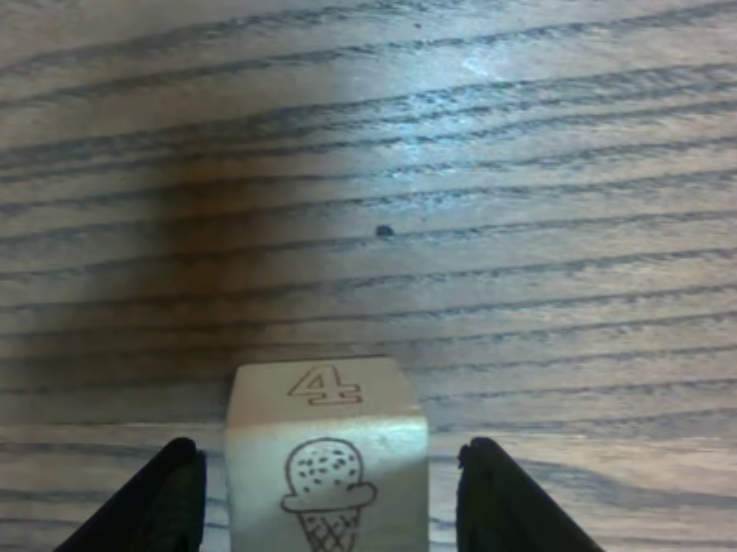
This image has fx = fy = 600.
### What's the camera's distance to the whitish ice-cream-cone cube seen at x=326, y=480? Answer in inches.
3.5 inches

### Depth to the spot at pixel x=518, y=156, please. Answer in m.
0.115 metres

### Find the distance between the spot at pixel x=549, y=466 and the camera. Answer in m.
0.127 metres

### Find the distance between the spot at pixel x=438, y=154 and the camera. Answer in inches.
4.4 inches

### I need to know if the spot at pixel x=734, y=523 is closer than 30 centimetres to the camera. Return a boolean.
True

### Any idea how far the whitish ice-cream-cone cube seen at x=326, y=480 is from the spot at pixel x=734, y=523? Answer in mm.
99 millimetres

